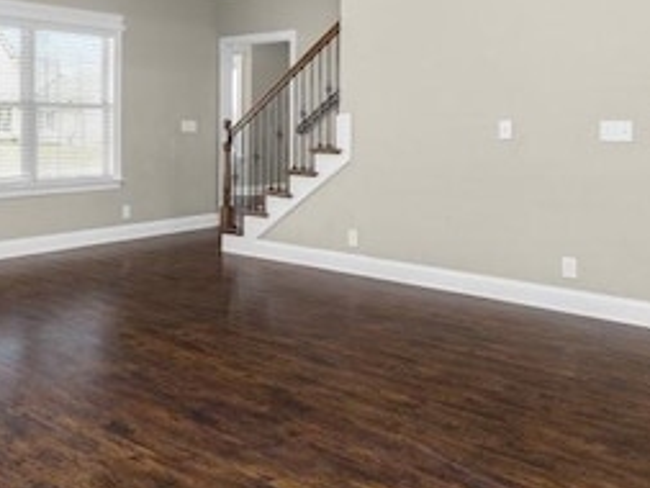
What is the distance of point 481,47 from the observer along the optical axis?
553 cm

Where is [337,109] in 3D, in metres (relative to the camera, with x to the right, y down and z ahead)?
(0.10, -1.22, 6.69)

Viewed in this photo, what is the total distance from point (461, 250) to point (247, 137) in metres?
3.63

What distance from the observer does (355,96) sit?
20.4 ft

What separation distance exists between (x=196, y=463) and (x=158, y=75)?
5674 mm

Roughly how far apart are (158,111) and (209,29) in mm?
1241

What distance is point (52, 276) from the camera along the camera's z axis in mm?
5905

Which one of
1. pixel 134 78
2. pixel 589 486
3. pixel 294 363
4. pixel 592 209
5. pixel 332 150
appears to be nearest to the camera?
pixel 589 486

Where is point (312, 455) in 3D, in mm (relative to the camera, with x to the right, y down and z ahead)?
(-71, 795, 3089)

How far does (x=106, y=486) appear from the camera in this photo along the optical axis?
9.03ft

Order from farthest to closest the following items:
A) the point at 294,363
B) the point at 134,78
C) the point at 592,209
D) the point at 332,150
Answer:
the point at 134,78
the point at 332,150
the point at 592,209
the point at 294,363

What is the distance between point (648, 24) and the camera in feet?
16.1

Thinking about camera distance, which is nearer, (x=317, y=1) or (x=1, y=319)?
(x=1, y=319)

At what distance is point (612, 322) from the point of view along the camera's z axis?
526cm

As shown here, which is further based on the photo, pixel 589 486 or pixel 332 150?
pixel 332 150

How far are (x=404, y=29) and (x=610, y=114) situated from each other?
1.64 metres

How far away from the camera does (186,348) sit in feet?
14.1

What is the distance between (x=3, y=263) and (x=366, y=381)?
151 inches

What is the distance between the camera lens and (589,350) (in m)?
4.65

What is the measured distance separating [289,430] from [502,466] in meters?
0.83

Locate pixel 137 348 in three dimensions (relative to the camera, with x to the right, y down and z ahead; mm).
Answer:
(-1067, 572, 4260)

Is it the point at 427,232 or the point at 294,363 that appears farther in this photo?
the point at 427,232

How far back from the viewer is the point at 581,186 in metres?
5.29
